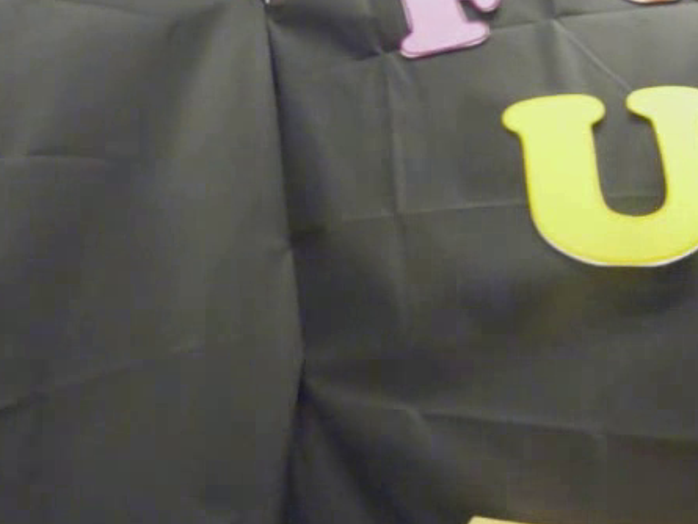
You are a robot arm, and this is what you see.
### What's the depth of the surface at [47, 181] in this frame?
About 717 millimetres

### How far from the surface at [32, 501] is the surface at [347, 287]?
About 770 millimetres

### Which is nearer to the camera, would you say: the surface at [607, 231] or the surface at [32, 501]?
The surface at [32, 501]

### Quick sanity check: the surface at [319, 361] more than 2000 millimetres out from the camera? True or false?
False

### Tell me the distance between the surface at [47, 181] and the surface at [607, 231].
About 912 millimetres

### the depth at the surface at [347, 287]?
About 1076 millimetres

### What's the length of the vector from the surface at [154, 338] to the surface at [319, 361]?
About 398 millimetres

